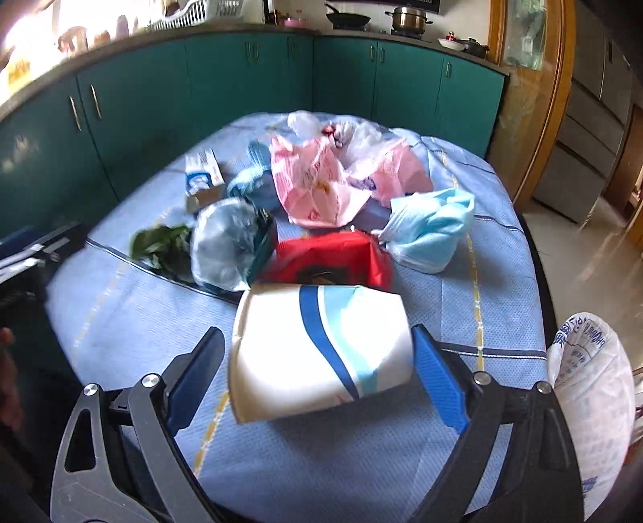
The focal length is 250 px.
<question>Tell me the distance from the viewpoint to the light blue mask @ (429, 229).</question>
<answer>16.2 centimeters.</answer>
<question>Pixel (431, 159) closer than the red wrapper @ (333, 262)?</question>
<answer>Nope.</answer>
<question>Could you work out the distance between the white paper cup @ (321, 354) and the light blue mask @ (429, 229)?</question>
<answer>11.4 centimeters.</answer>
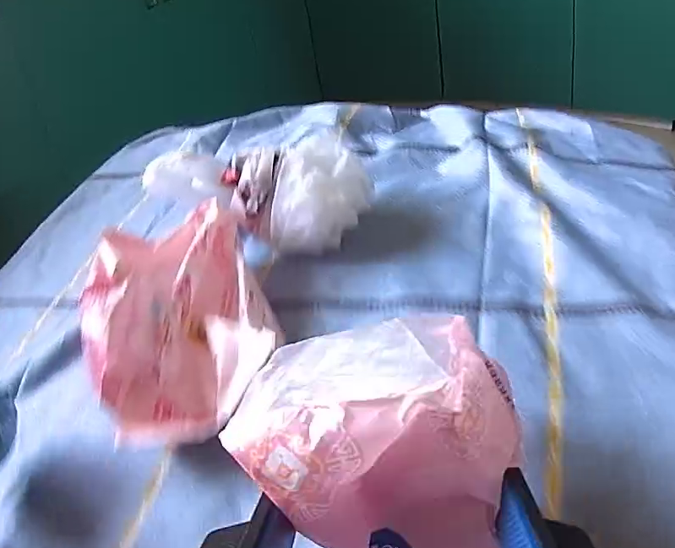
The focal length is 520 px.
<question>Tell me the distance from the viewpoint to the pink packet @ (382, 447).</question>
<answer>9.9 centimeters.</answer>
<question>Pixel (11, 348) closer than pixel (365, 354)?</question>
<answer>Nope.</answer>
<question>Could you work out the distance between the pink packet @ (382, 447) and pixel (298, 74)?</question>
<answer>164.6 centimeters.</answer>
